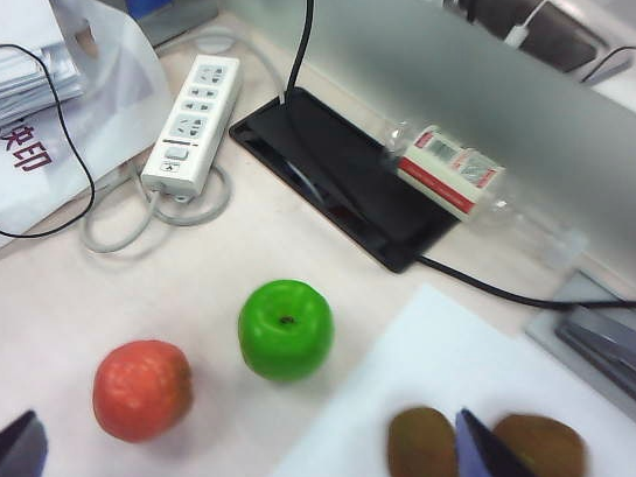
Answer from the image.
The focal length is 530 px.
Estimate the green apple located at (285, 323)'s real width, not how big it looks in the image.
75 mm
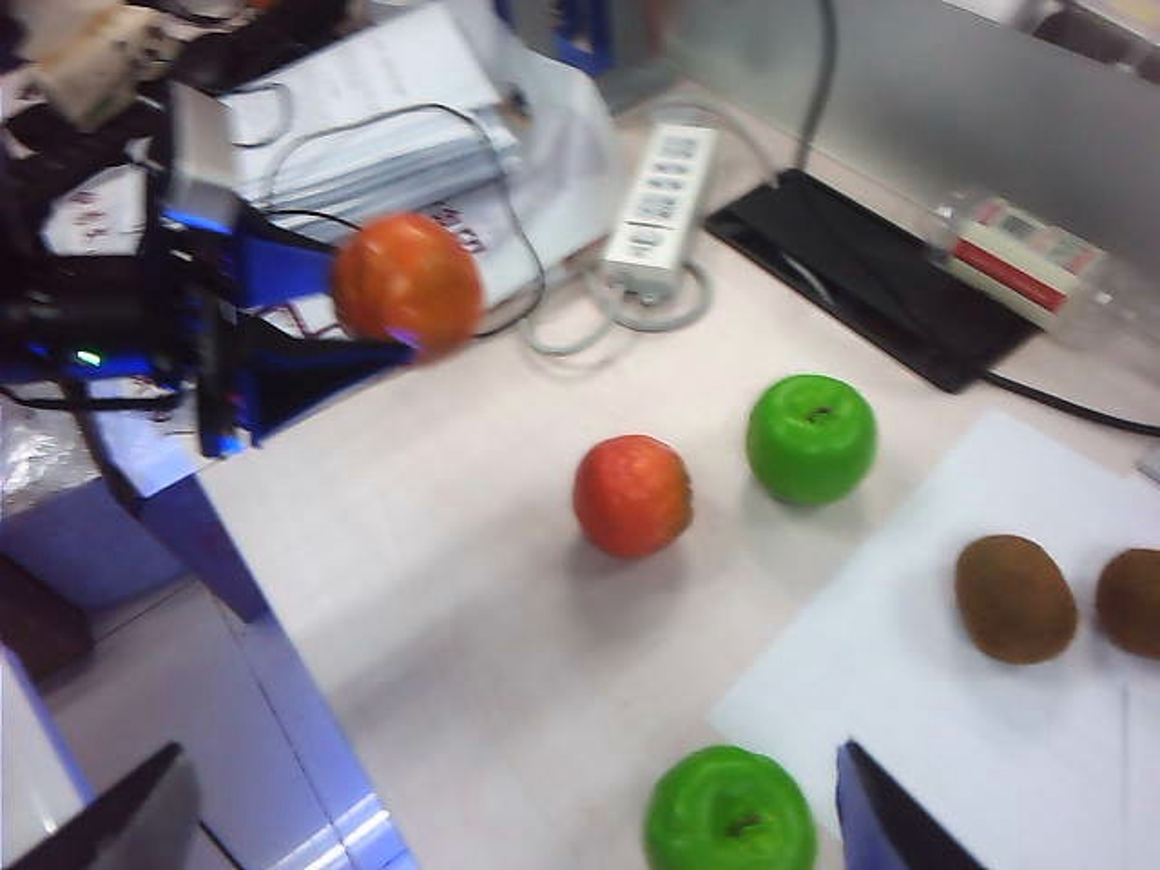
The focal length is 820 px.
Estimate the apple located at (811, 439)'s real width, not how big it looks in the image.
76 mm
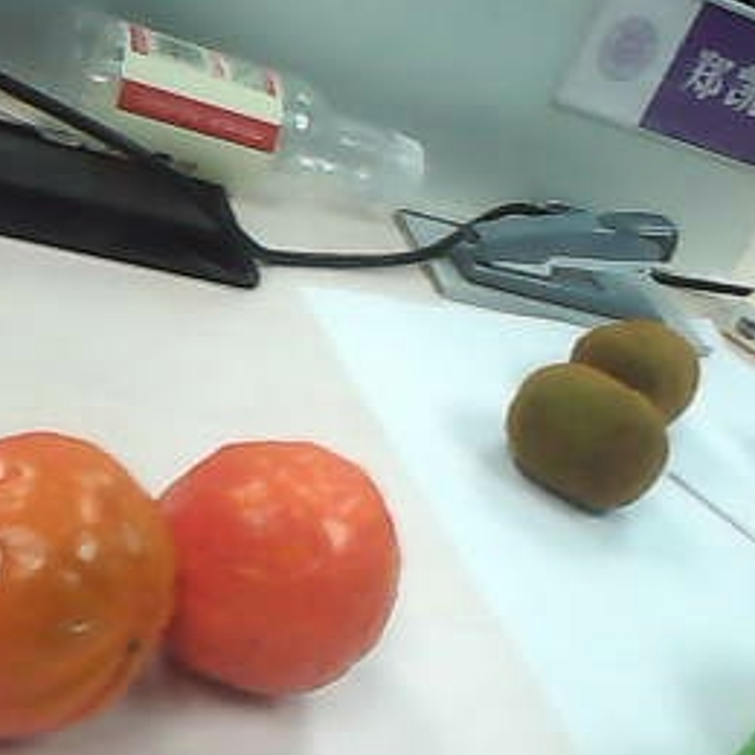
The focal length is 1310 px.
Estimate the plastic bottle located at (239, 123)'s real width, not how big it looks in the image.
61 mm
